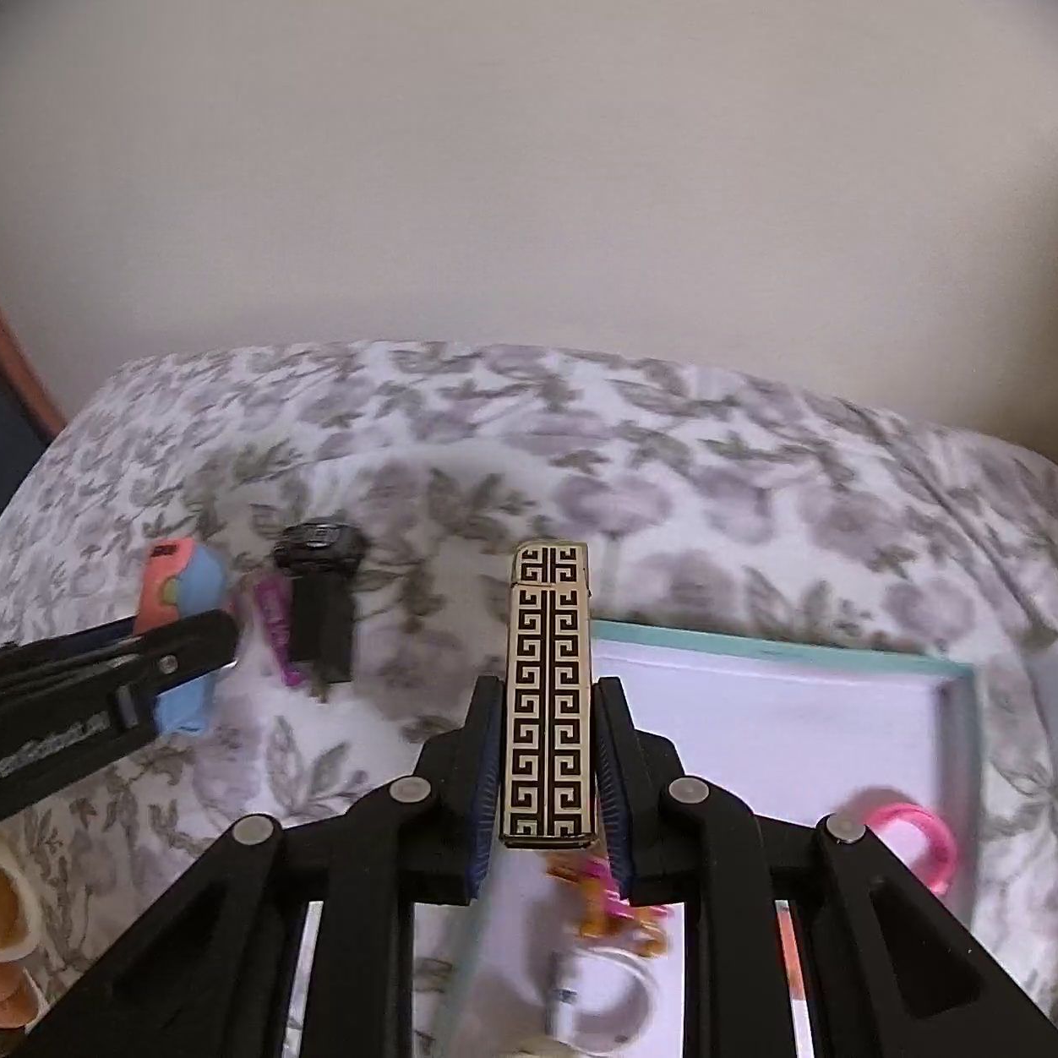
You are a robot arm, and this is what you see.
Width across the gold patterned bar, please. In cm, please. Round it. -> Around 2 cm
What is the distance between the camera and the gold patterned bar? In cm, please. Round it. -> Around 11 cm
